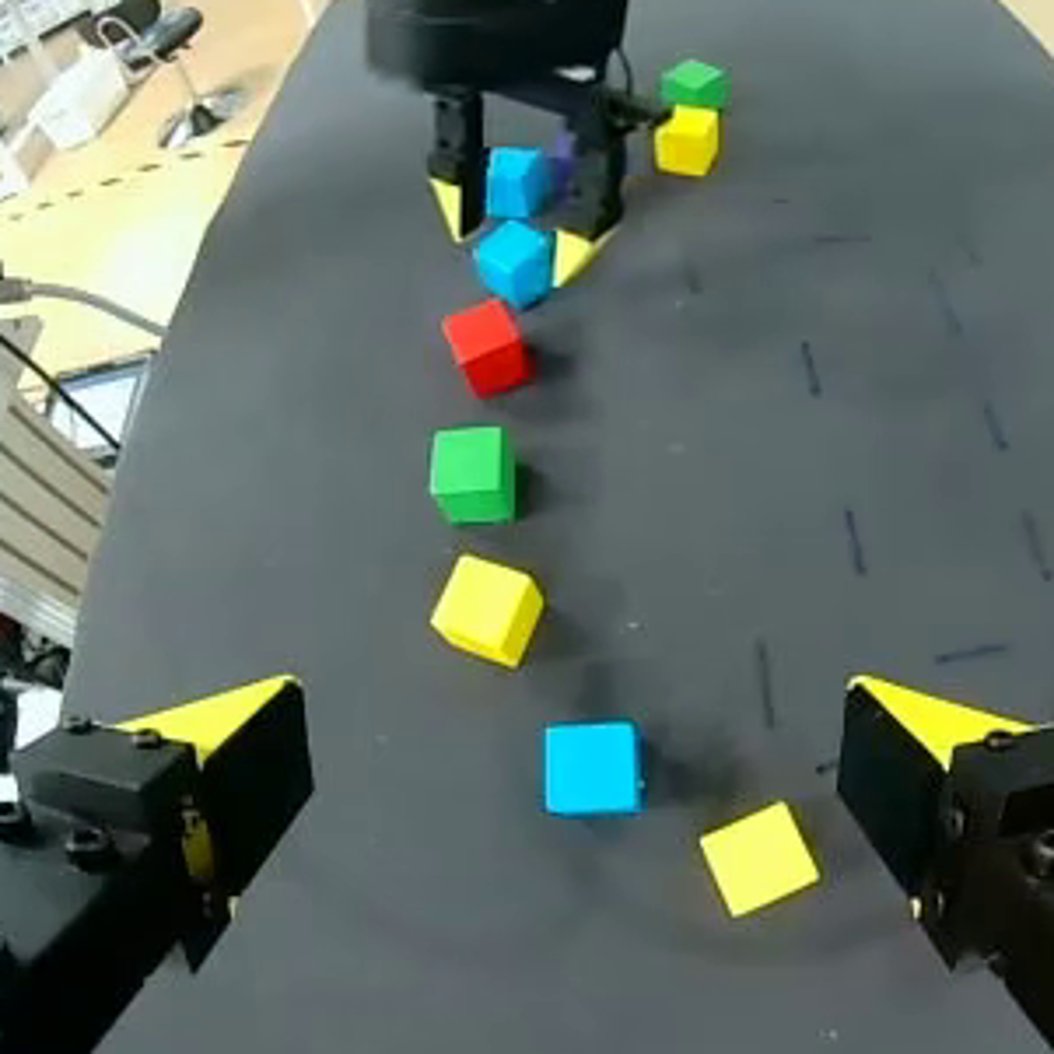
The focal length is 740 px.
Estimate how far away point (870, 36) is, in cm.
51.2
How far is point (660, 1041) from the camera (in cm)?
19.6
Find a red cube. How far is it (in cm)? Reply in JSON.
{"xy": [481, 334], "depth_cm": 34.0}
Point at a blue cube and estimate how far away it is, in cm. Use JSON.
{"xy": [590, 754], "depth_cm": 23.2}
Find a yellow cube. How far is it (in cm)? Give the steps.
Pixel: (488, 611)
Endpoints: (469, 653), (506, 570)
Apparent span = sqrt((506 - 469)^2 + (653 - 570)^2) = 91 px
Real span: about 3.4 cm
Distance = focal length * real span / apparent span = 740 * 3.4 / 91 = 27.6 cm
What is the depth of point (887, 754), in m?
0.090
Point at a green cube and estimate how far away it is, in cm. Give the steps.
Pixel: (474, 456)
Endpoints: (470, 428), (470, 523)
Apparent span = 523 - 428 = 95 px
Real span: about 4.0 cm
Distance = focal length * real span / apparent span = 740 * 4.0 / 95 = 31.2 cm
